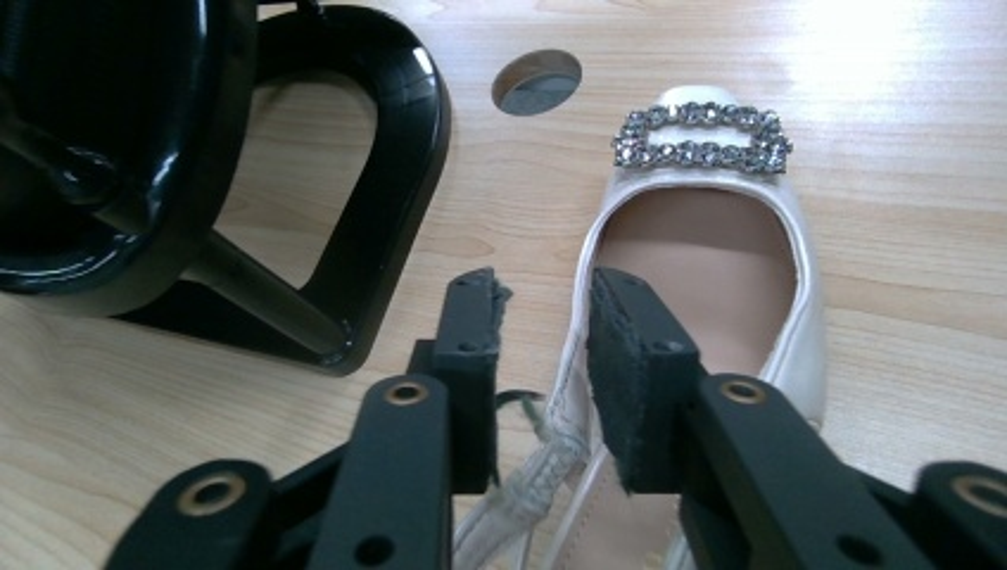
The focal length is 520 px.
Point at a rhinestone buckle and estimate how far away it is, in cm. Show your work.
Location: (756, 160)
Opposite edges: (618, 133), (789, 140)
Apparent size = √((789 − 618)² + (140 − 133)²) = 171 px
Real size ≈ 5.5 cm
Depth = focal length × real size ÷ apparent size = 520 × 5.5 ÷ 171 = 16.7 cm
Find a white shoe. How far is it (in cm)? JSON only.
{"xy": [701, 229], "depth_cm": 19.2}
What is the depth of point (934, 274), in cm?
17.2
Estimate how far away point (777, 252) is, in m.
0.18
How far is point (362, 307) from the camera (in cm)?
22.3
